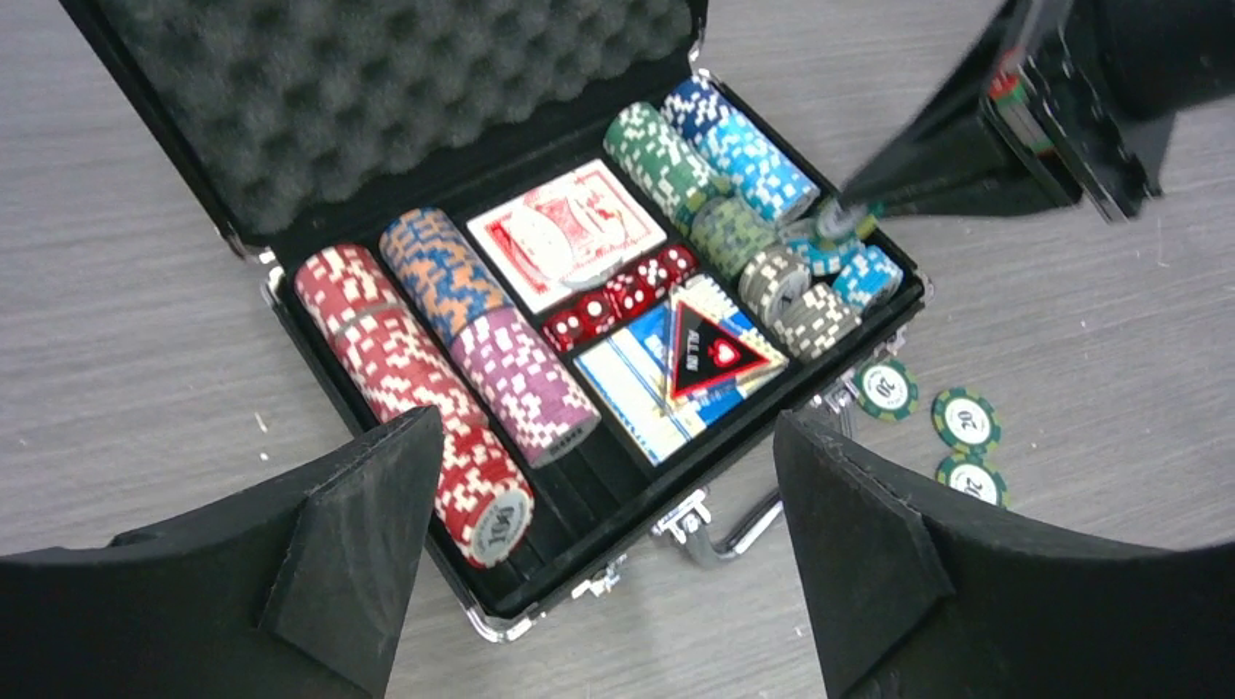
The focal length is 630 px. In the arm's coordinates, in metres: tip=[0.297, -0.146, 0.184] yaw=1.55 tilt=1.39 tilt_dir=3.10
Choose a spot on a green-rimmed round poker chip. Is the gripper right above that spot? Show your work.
Green-rimmed round poker chip: pixel (886, 382)
Spot straight below the gripper: (568, 546)
Gap right in the image ≈ 0.180 m
Gap up in the image ≈ 0.104 m
Image right, in the arm's axes = (cos(yaw), sin(yaw)) = (cos(1.55), sin(1.55)) = (0.021, 1.000)
Image up, in the arm's axes = (-sin(yaw), cos(yaw)) = (-1.000, 0.021)
Move = gap right * image right + gap up * image up = 0.180 * (0.021, 1.000) + 0.104 * (-1.000, 0.021) = (-0.100, 0.182) m
Target = tip + move = (0.297, -0.146) + (-0.100, 0.182) = (0.197, 0.036) m
Length of the move = sqrt((-0.100)^2 + 0.182^2) = 0.208 m
Lined up (within 0.02 m)? 0.208 >= 0.02, so no
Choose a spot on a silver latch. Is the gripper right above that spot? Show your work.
Silver latch: pixel (602, 581)
Spot straight below the gripper: (568, 546)
Gap right in the image ≈ 0.015 m
Gap up in the image ≈ -0.012 m
Image right, in the arm's axes = (cos(yaw), sin(yaw)) = (cos(1.55), sin(1.55)) = (0.021, 1.000)
Image up, in the arm's axes = (-sin(yaw), cos(yaw)) = (-1.000, 0.021)
Move = gap right * image right + gap up * image up = 0.015 * (0.021, 1.000) + (-0.012) * (-1.000, 0.021) = (0.012, 0.015) m
Target = tip + move = (0.297, -0.146) + (0.012, 0.015) = (0.309, -0.131) m
Length of the move = sqrt(0.012^2 + 0.015^2) = 0.019 m
Lined up (within 0.02 m)? 0.019 < 0.02, so yes
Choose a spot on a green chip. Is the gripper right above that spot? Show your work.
Green chip: pixel (966, 425)
Spot straight below the gripper: (568, 546)
Gap right in the image ≈ 0.223 m
Gap up in the image ≈ 0.080 m
Image right, in the arm's axes = (cos(yaw), sin(yaw)) = (cos(1.55), sin(1.55)) = (0.021, 1.000)
Image up, in the arm's axes = (-sin(yaw), cos(yaw)) = (-1.000, 0.021)
Move = gap right * image right + gap up * image up = 0.223 * (0.021, 1.000) + 0.080 * (-1.000, 0.021) = (-0.075, 0.225) m
Target = tip + move = (0.297, -0.146) + (-0.075, 0.225) = (0.222, 0.079) m
Length of the move = sqrt((-0.075)^2 + 0.225^2) = 0.237 m
Lined up (within 0.02 m)? 0.237 >= 0.02, so no
